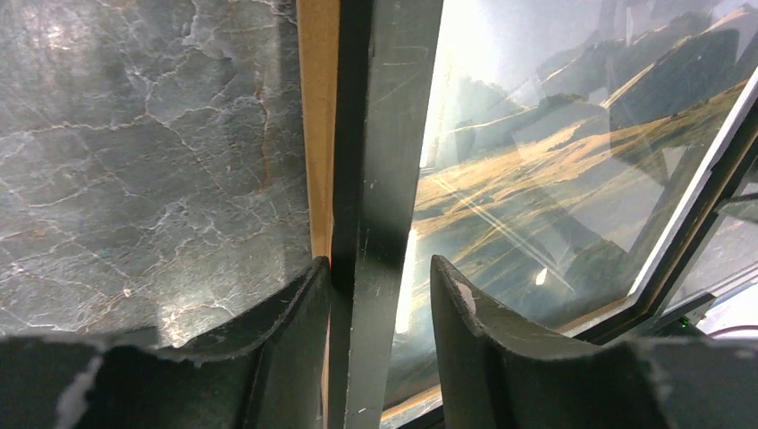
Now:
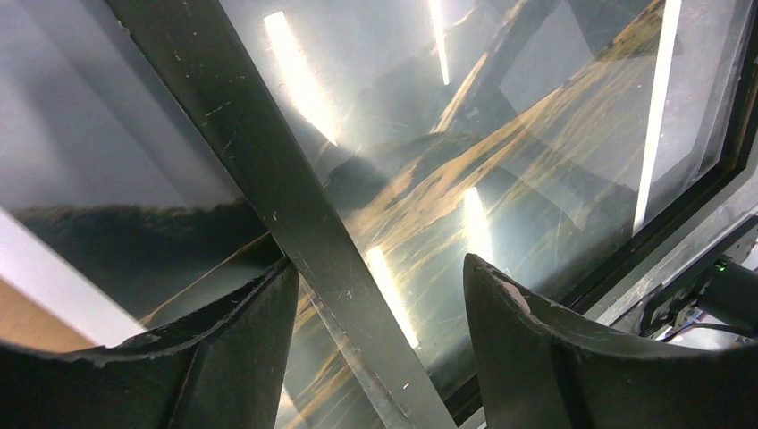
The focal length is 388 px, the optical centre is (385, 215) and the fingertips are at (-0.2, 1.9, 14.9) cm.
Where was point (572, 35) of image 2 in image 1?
[694, 81]
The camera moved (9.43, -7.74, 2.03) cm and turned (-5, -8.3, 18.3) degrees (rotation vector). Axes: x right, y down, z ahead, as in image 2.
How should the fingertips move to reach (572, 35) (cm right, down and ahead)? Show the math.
Match in image 1: (694, 81)
Lens distortion: small
Corrected for the turn = (694, 81) rotated by (5, 8.3, -18.3) degrees = (739, -98)
Shift in x = 739 - 572 = 167 px
Pixels from centre = 739 - 385 = 354 px
Depth = (focal length * move right - pixels from centre * move ahead) / shift = (388 * 9.43 - 354 * 2.03) / 167 = (3658.84 - 718.62) / 167 = 2940.22 / 167 = 17.6 cm
Right of the camera ≈ 8.6 cm
Down from the camera ≈ -8.3 cm
Offset = (right, down, depth) - fingertips = (8.6, -8.3, 17.6) - (-0.2, 1.9, 14.9) = (8.8, -10.2, 2.7) cm
Is that point where the fingertips would close? no
